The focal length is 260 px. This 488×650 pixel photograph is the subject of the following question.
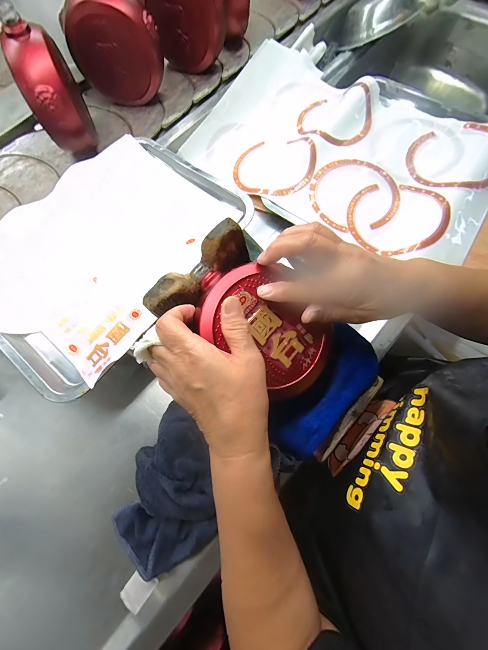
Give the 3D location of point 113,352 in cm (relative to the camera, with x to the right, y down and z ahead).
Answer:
(-14.6, 3.3, 29.7)

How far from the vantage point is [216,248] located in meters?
0.26

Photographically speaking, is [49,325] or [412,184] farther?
[412,184]

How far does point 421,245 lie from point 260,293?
28.4cm

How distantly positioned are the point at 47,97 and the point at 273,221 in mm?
346

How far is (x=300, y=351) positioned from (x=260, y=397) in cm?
7.1

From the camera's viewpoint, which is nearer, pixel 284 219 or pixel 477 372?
pixel 477 372

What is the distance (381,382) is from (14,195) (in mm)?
618

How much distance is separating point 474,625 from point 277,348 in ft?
0.65

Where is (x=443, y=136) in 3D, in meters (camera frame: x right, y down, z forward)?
(0.334, -0.313, 0.445)

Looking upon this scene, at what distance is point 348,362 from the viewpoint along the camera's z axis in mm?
292

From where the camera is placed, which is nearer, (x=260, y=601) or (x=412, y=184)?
(x=260, y=601)

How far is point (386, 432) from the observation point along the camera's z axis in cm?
25.2

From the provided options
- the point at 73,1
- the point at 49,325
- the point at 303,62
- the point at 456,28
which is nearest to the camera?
the point at 49,325

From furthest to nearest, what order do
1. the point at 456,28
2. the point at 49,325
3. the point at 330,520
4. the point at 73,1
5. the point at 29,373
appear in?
1. the point at 456,28
2. the point at 73,1
3. the point at 49,325
4. the point at 29,373
5. the point at 330,520

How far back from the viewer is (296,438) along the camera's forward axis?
27.3 cm

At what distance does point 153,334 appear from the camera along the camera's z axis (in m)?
0.23

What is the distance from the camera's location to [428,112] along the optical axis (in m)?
0.48

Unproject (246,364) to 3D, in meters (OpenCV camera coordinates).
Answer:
(0.002, 0.032, 0.204)

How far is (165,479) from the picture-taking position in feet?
0.88

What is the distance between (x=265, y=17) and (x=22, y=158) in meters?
0.57

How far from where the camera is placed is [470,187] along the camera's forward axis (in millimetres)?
395

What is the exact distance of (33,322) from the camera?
0.34 metres
